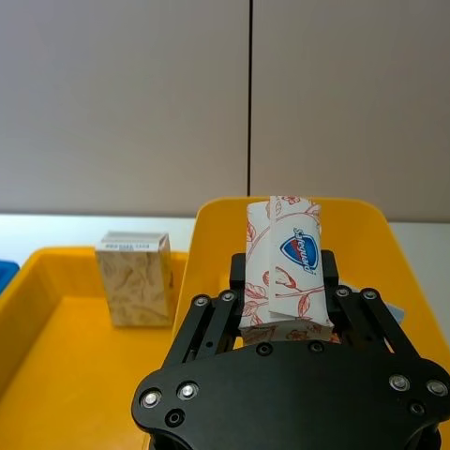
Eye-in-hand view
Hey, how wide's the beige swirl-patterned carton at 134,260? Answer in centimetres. 6.7
